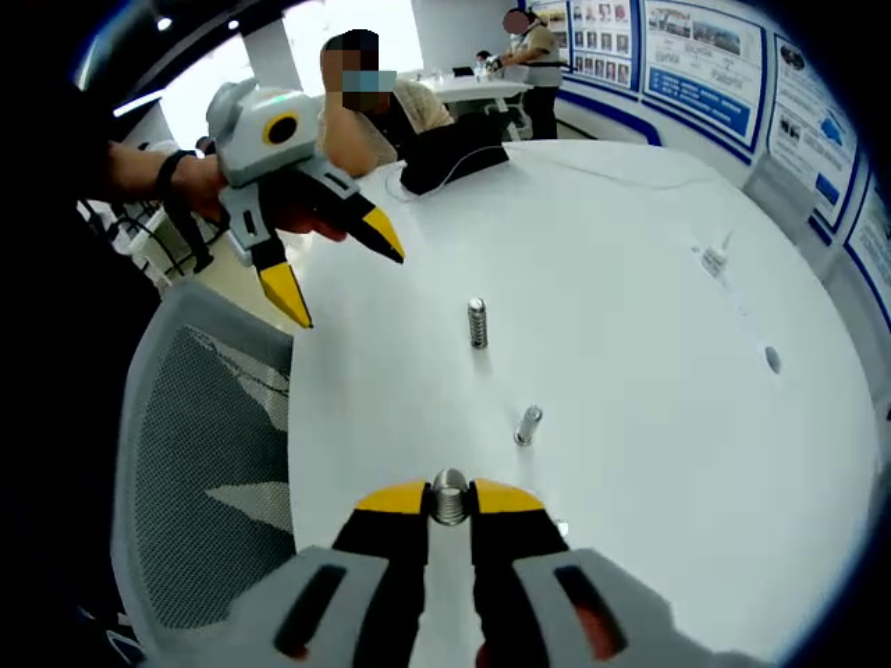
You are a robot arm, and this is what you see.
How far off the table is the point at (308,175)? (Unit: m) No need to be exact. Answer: 0.17
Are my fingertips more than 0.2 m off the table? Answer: no
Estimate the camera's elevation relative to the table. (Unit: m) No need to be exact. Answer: 0.24
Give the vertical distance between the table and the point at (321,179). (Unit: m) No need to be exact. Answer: 0.16
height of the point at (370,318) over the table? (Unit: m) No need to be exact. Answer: 0.00
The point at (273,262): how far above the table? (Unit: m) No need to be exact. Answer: 0.15
